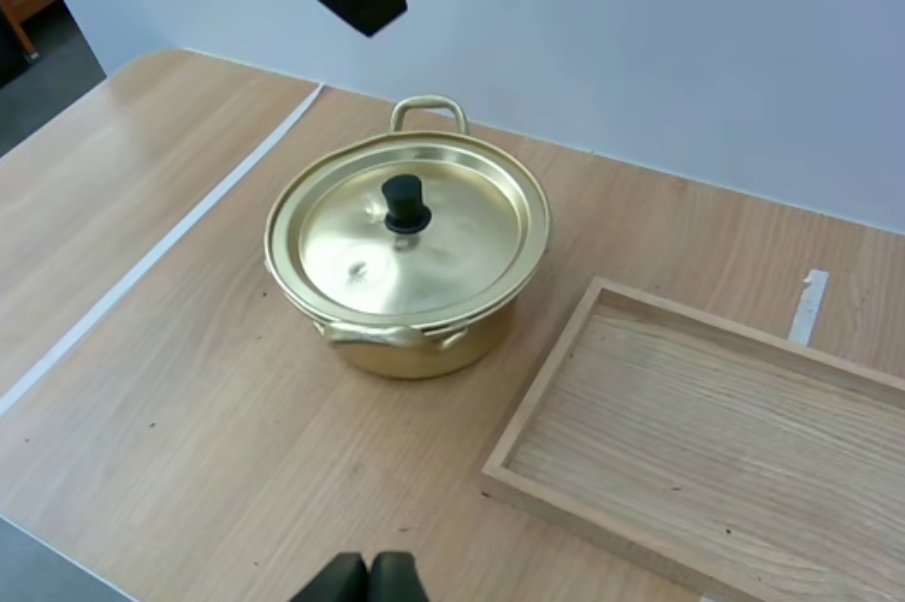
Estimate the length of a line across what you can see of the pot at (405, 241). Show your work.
Real span ≈ 16.6 cm
Opposite edges: (334, 152), (501, 338)
Apparent span = √((501 - 334)² + (338 - 152)²) = 250 px
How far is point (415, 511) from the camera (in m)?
0.373
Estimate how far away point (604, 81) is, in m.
0.483
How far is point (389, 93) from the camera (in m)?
0.593
